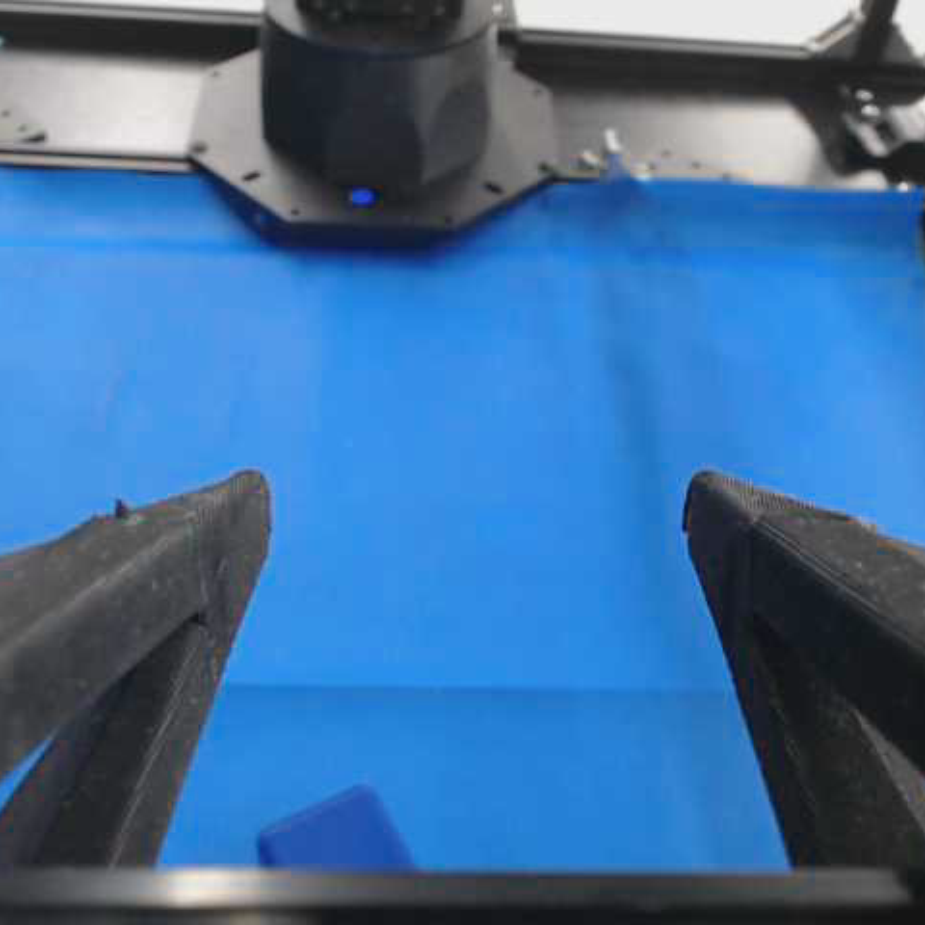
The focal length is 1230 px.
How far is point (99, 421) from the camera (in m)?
0.530
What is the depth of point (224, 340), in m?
0.570
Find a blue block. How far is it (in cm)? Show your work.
Location: (336, 835)
Edges: (264, 827), (394, 827)
Size in the image = 394 - 264 = 130 px
Real size ≈ 4.1 cm
Depth = focal length × real size / size in the image = 1230 × 4.1 / 130 = 38.8 cm
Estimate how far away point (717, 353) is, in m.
0.589
